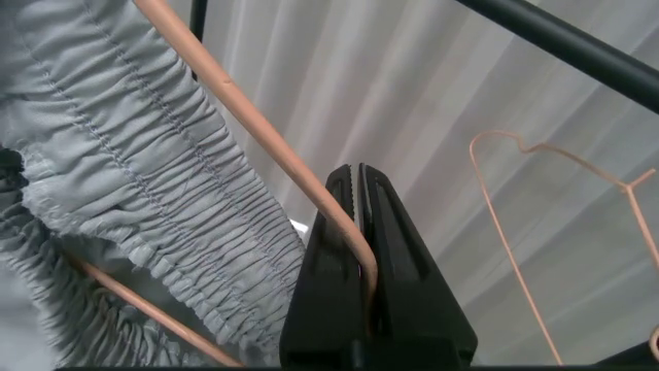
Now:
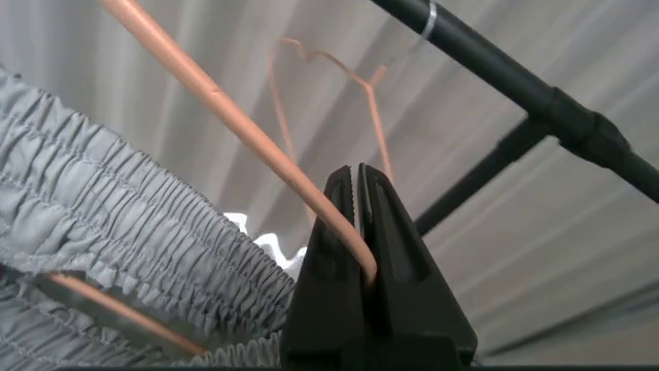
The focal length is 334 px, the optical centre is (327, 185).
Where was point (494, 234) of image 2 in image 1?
out of view
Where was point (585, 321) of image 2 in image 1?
out of view
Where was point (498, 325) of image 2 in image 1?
out of view
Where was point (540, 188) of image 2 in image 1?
out of view
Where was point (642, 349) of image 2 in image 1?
out of view
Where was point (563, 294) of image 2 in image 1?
out of view
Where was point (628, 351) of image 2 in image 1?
out of view
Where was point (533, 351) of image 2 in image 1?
out of view
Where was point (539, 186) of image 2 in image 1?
out of view
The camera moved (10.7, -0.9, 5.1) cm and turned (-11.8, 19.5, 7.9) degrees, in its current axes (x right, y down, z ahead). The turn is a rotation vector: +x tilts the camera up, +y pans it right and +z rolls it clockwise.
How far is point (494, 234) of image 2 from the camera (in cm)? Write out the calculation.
In image 1: out of view, so can't triangulate
Estimated depth ~ 109.0 cm
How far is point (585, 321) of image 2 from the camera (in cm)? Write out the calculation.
In image 1: out of view, so can't triangulate
Estimated depth ~ 121.0 cm
